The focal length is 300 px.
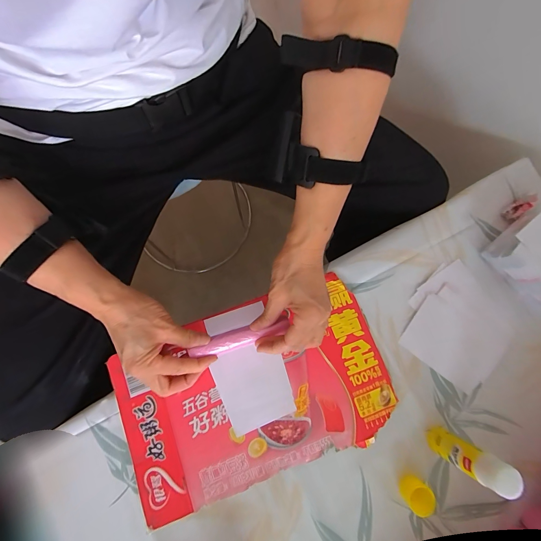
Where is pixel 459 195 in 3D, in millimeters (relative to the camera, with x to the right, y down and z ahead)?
(274, -108, 437)

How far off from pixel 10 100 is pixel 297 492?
496mm

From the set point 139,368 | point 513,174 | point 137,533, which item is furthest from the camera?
point 513,174

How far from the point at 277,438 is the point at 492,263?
357mm

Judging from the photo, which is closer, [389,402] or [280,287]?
[280,287]

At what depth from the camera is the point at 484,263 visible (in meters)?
0.41

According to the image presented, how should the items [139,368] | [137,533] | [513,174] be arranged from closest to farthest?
1. [139,368]
2. [137,533]
3. [513,174]

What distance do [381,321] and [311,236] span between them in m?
0.18

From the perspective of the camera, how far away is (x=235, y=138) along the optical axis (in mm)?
399

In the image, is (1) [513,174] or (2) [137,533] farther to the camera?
(1) [513,174]

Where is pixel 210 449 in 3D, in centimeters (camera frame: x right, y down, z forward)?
(-7.1, 21.2, 35.7)

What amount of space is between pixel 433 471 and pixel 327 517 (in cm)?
13.7

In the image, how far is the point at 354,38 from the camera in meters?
0.22

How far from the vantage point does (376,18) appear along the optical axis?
209mm

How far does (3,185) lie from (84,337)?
0.19 metres

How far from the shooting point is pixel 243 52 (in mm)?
355

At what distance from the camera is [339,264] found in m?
0.41

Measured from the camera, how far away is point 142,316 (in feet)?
0.98

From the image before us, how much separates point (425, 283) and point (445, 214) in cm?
10.6

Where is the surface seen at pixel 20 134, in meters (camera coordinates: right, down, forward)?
(-0.258, -0.140, 0.311)

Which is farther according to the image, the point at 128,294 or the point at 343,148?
the point at 128,294

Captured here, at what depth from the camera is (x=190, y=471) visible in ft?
1.14

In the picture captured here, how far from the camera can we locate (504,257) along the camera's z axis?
38.2cm
